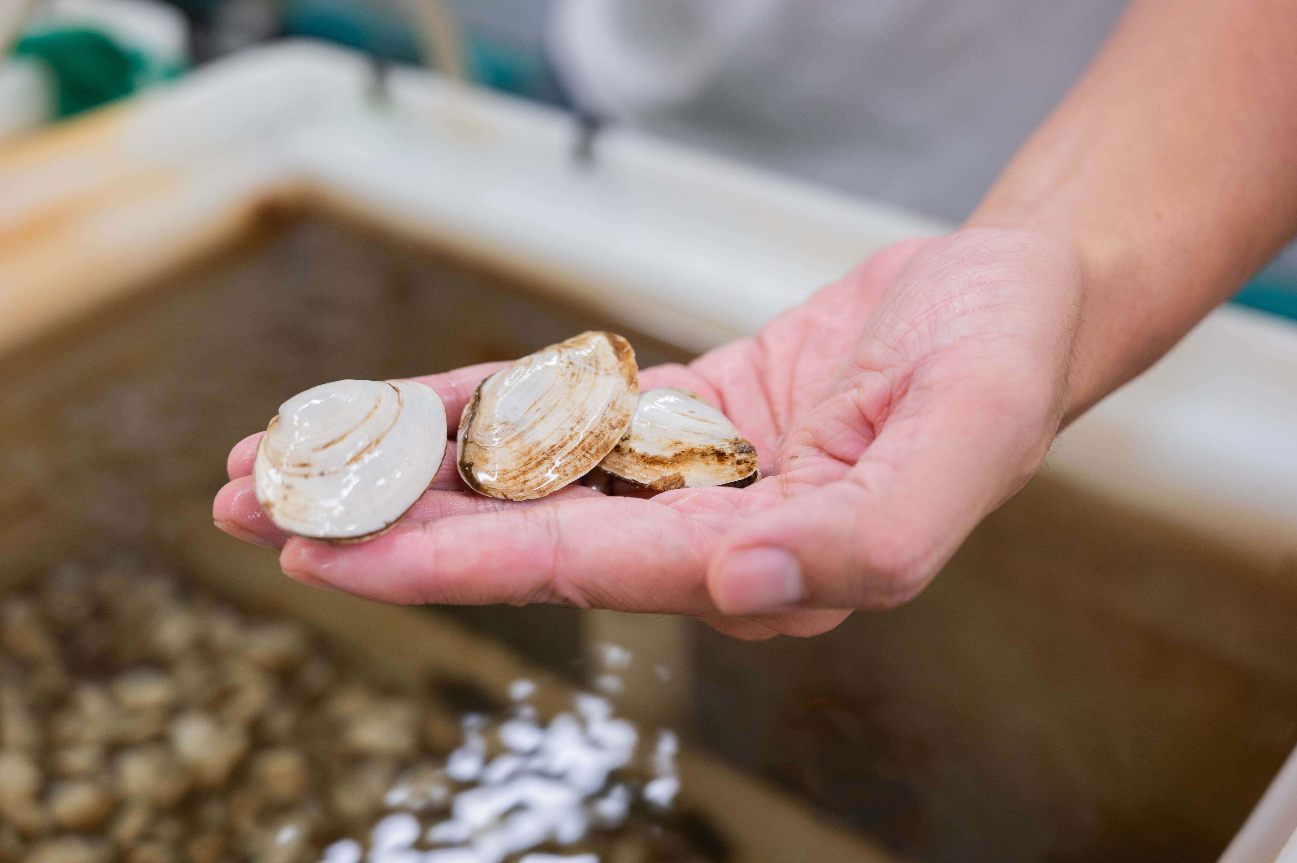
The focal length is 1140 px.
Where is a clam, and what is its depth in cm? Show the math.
Location: (349, 457)
Edges: (261, 502), (444, 409)
Span in pixels = √((444 − 261)² + (502 − 409)²) = 205 px
Actual span ≈ 4.3 cm
Distance = focal length × actual span / span in pixels = 1140 × 4.3 / 205 = 23.9 cm
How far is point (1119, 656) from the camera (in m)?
0.36
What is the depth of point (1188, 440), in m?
0.35
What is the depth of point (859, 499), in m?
0.20
